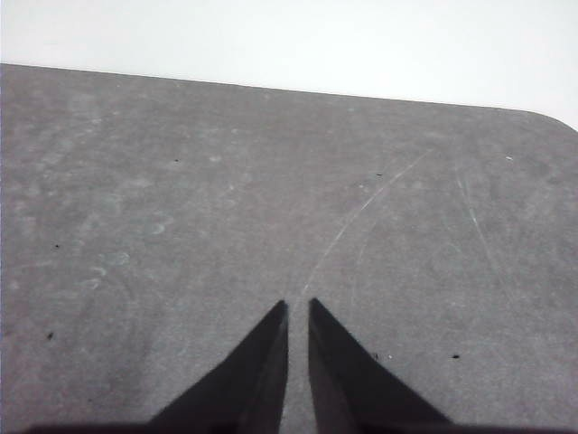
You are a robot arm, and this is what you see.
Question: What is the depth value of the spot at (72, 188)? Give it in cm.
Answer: 37.2 cm

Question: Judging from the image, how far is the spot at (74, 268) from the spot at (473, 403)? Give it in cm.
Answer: 27.3 cm

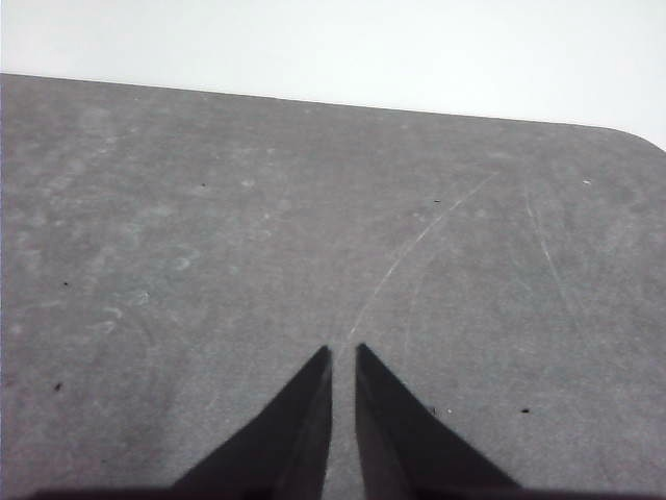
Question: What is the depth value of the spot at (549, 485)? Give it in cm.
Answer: 22.8 cm

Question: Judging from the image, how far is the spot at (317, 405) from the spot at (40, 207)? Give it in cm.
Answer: 37.5 cm

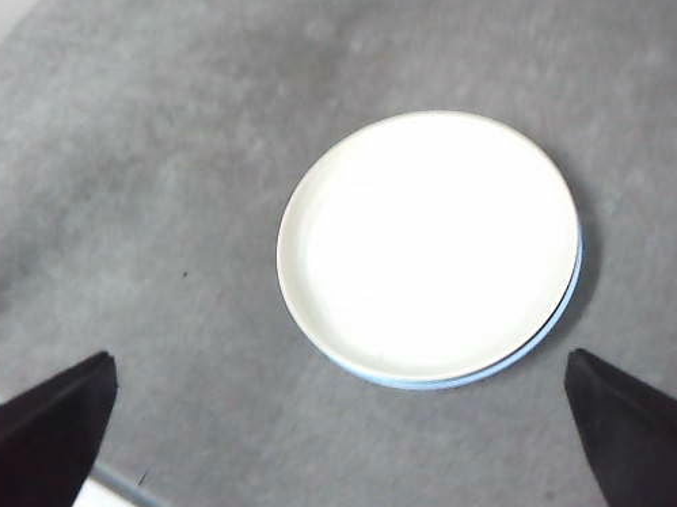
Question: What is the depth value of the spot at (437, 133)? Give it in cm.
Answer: 46.4 cm

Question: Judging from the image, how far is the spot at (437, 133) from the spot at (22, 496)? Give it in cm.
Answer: 40.9 cm

